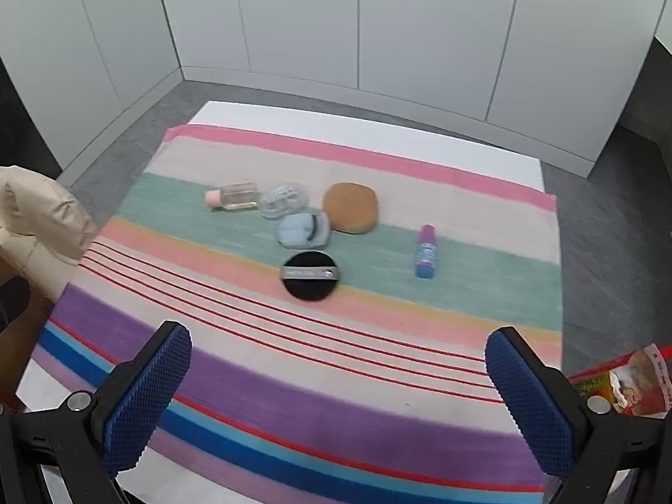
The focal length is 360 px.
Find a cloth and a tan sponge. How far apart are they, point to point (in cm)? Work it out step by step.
Cloth: at (358, 411), depth ≈ 27.2 cm
Tan sponge: at (351, 206), depth ≈ 38.8 cm
Offset in the image plane ≈ 17.9 cm
Depth offset = 38.8 - 27.2 = 11.6 cm
Distance = √(offset in the image plane² + depth offset²) = √(17.9² + 11.6²) = 21.3 cm
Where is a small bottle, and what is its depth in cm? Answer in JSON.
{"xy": [233, 196], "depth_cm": 40.0}
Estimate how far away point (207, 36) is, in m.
1.28
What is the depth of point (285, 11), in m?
1.08
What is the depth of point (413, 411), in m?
0.27
